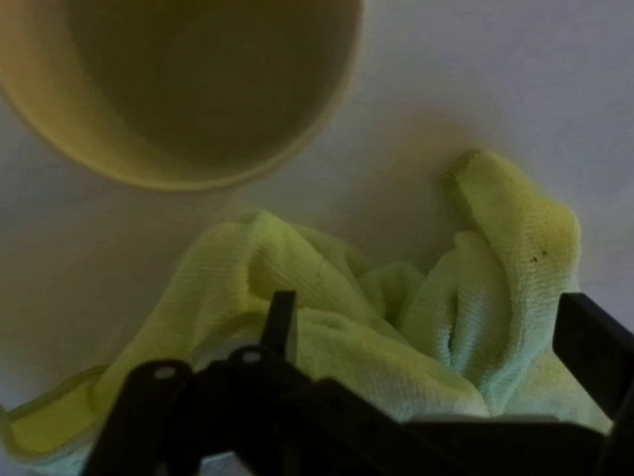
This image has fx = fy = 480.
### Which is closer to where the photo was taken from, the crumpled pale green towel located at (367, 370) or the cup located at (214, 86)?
the crumpled pale green towel

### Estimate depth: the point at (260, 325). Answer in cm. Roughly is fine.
19cm

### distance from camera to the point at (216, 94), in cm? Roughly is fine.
21cm

